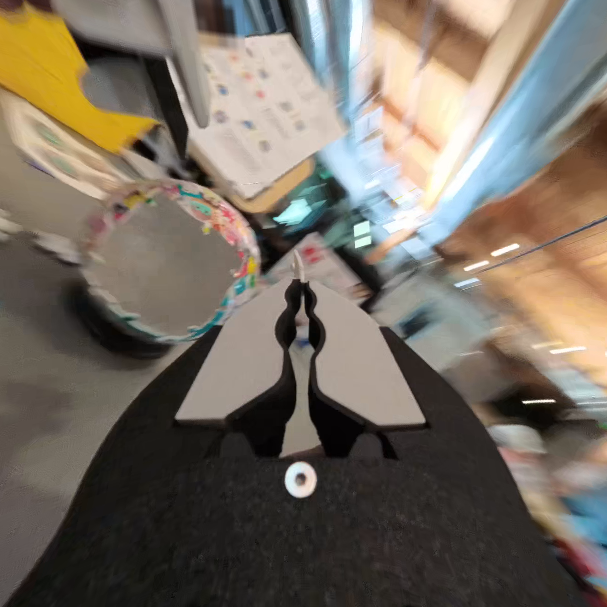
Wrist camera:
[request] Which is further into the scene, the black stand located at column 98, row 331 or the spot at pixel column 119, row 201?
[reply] That's the black stand located at column 98, row 331.
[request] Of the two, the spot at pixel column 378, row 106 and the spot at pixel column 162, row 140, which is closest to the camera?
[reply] The spot at pixel column 162, row 140 is closest.
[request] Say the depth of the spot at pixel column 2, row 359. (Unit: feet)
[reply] 0.4 ft or so.
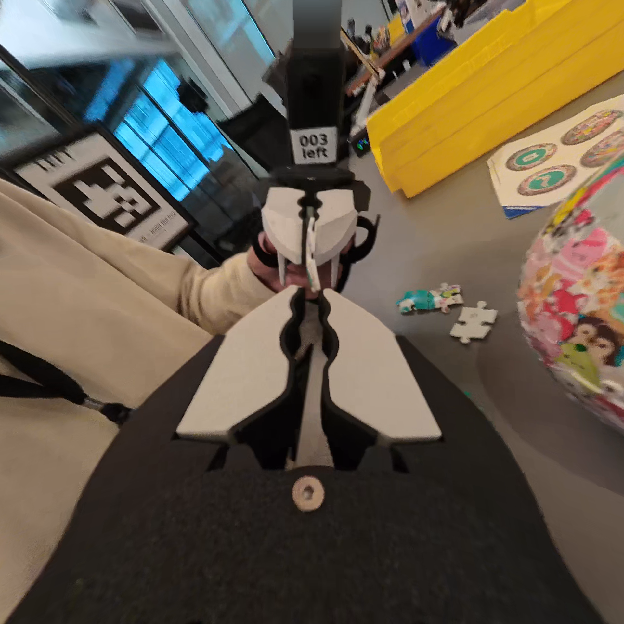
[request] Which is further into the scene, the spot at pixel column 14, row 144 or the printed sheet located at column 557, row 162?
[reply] That's the spot at pixel column 14, row 144.
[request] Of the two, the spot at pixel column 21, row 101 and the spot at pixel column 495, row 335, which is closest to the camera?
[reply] The spot at pixel column 495, row 335 is closest.
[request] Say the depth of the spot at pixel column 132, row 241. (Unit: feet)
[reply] 1.3 ft or so.
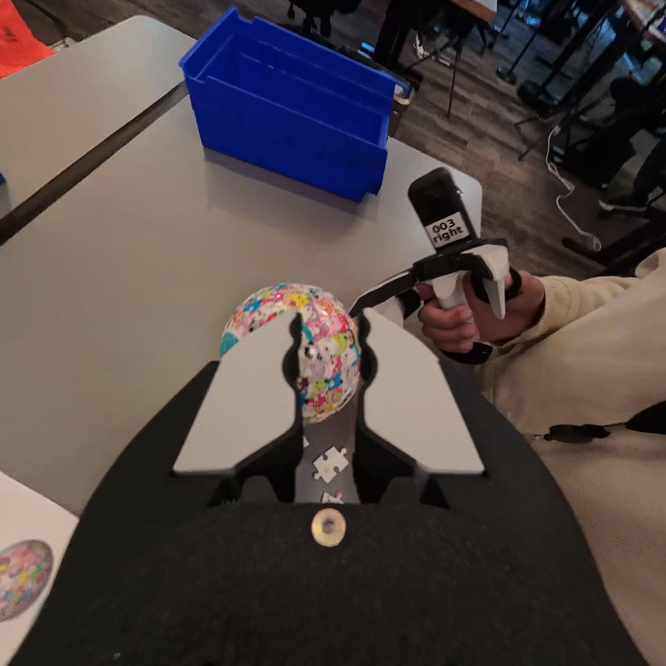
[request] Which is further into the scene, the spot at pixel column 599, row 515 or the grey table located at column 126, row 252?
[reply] That's the grey table located at column 126, row 252.
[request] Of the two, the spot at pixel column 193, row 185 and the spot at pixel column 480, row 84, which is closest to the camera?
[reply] The spot at pixel column 193, row 185 is closest.
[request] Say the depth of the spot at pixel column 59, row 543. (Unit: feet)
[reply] 0.7 ft or so.
